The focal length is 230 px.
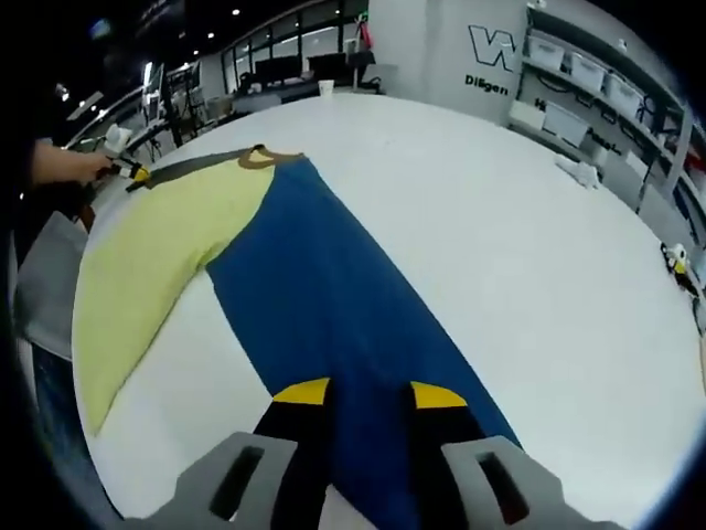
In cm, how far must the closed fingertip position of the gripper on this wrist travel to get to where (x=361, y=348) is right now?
2.0

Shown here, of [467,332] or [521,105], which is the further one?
[521,105]

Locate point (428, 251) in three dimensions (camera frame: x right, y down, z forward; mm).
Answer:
(52, -20, 187)

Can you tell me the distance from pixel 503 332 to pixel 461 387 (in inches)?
2.16

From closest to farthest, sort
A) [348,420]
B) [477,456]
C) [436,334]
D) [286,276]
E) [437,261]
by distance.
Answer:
[477,456] → [348,420] → [436,334] → [286,276] → [437,261]

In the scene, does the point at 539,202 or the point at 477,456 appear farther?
the point at 539,202

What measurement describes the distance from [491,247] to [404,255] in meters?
0.087

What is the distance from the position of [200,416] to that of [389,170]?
31.9 centimetres

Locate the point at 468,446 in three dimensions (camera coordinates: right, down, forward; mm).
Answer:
(32, 54, 54)

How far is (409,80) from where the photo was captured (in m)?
1.718

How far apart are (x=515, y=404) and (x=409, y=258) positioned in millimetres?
133

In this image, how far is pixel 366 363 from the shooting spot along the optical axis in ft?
0.401

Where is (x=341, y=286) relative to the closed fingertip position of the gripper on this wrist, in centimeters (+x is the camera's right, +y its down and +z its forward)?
(-2.7, -4.8, 2.8)

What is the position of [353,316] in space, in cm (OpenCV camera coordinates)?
(-0.7, 2.5, 14.1)

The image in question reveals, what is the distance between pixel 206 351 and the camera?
127 millimetres

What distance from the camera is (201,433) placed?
3.60 inches

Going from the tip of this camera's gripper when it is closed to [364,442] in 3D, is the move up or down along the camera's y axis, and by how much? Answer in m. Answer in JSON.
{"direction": "down", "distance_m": 0.027}

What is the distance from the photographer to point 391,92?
1.731 meters

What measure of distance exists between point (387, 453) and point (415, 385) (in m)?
0.038

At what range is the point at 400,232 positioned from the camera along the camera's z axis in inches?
7.93

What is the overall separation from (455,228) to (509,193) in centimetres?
14.3

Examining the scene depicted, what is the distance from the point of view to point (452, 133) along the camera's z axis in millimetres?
438

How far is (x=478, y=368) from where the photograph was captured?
0.408ft

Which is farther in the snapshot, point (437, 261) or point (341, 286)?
point (437, 261)

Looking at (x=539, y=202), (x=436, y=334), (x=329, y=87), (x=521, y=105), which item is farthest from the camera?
(x=521, y=105)

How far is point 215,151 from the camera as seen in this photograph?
0.387m

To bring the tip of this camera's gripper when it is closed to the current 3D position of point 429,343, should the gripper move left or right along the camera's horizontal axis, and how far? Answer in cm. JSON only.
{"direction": "right", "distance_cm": 2.7}
